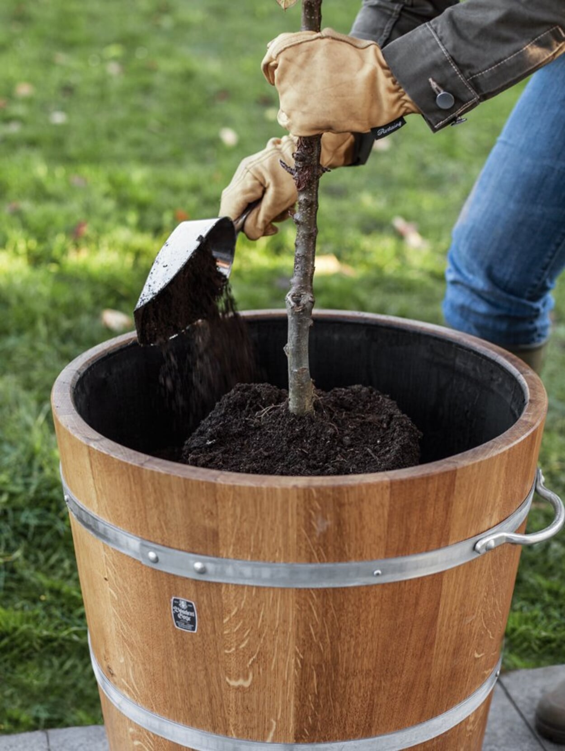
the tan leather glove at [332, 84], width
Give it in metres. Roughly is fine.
About 0.10 m
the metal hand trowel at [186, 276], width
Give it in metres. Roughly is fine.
About 0.08 m
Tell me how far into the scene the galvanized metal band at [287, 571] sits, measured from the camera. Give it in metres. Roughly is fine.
About 1.20 m
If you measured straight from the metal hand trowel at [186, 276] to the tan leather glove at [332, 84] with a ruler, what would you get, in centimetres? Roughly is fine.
About 29 cm
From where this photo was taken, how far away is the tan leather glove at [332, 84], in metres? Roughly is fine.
About 1.27 m
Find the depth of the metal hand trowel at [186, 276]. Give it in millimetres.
About 1444 mm
